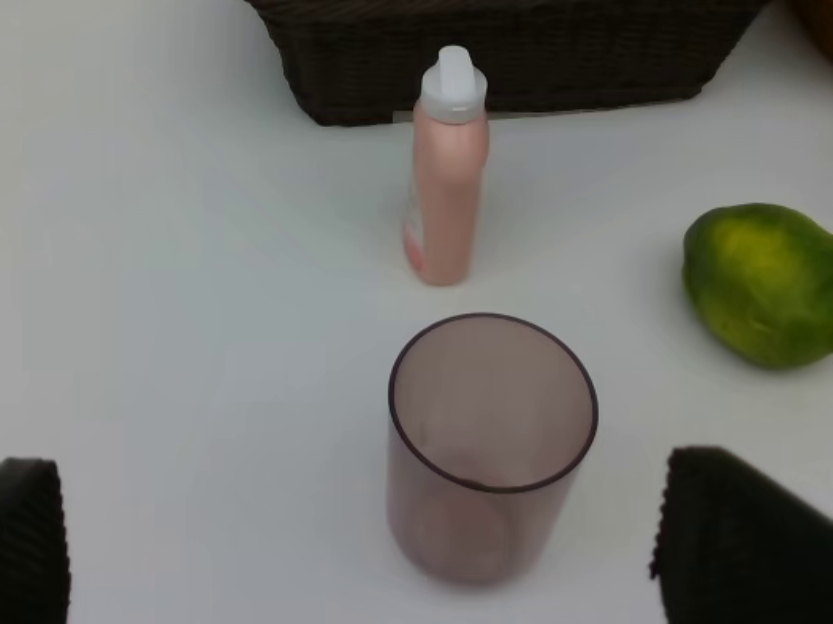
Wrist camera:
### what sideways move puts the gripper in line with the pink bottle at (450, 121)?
right 4.8 cm

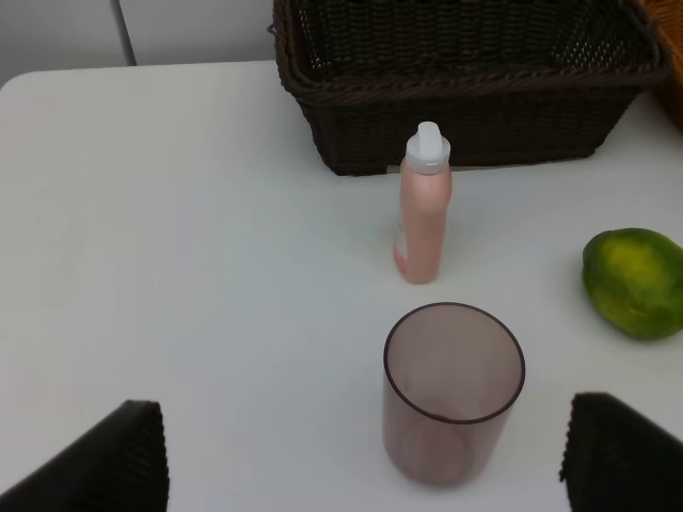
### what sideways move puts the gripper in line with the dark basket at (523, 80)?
right 12.5 cm

